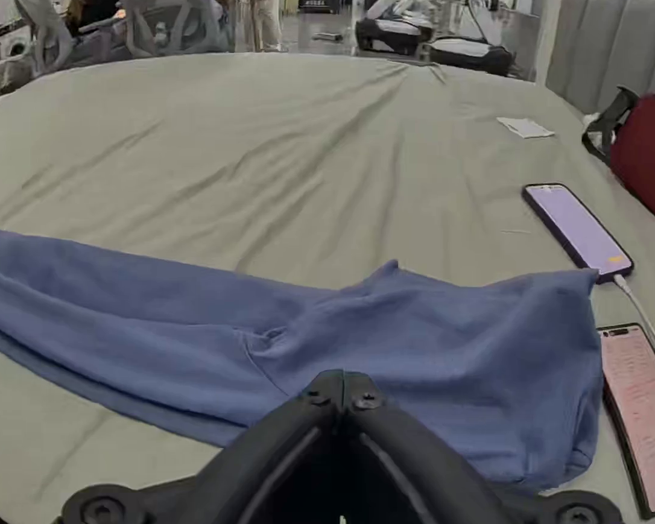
How long would a straight line from the surface at (x=269, y=129) to the surface at (x=98, y=132) be? (in millimetres) Number only.
316
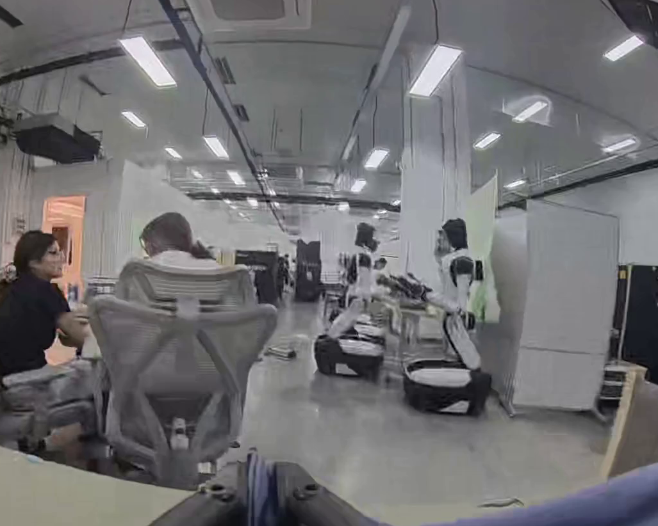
How long would a straight line from the surface at (x=314, y=150) to the surface at (x=83, y=169) be? (in millimetres) Number only.
4777
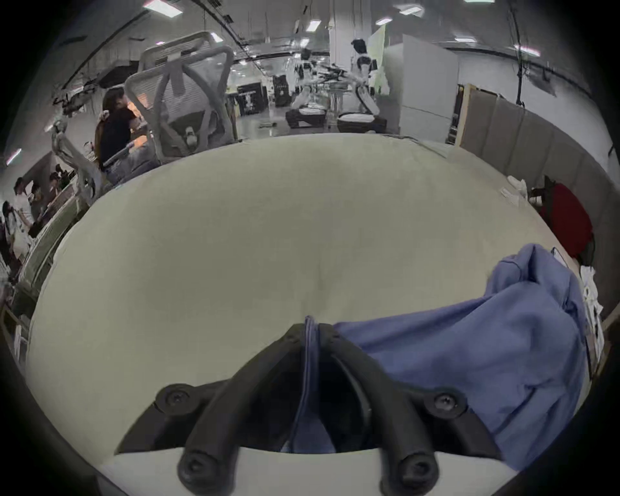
How long would a straight line from the surface at (x=416, y=333) to the surface at (x=236, y=271) be? (in millimetres) Number only.
189
